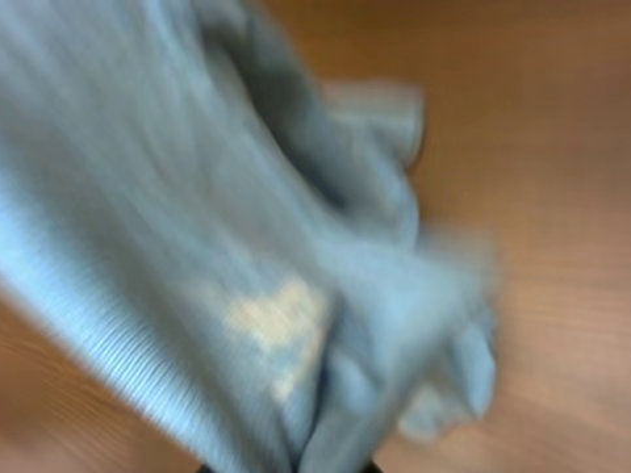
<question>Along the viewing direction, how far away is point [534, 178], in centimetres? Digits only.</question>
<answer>38.8</answer>
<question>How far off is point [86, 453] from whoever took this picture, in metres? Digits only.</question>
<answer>0.490</answer>
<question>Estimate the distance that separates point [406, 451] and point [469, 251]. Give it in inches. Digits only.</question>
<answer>7.0</answer>
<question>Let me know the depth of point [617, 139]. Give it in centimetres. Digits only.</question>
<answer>37.1</answer>
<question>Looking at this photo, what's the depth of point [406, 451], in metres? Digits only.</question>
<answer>0.353</answer>
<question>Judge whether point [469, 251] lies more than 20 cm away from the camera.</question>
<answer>Yes.</answer>
